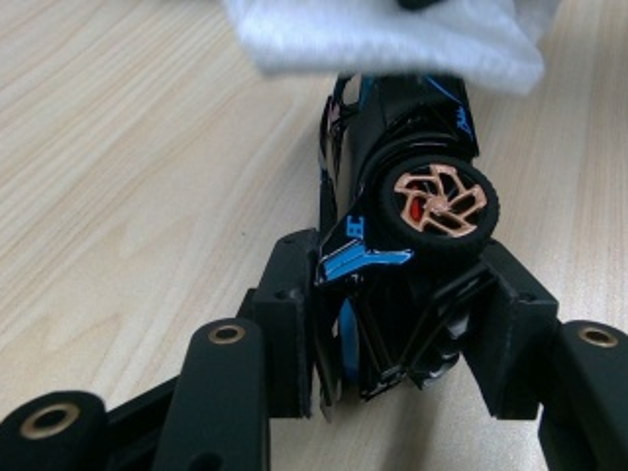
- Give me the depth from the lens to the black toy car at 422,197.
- The camera sees the black toy car at 422,197 at a depth of 6.5 cm.
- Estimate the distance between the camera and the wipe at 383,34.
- Along the camera's viewing axis, the wipe at 383,34 is 8.6 cm out.
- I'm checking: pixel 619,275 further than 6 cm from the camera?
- yes
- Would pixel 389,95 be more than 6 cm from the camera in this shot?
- yes
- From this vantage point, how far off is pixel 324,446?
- The distance between the lens and pixel 324,446 is 11.3 cm.
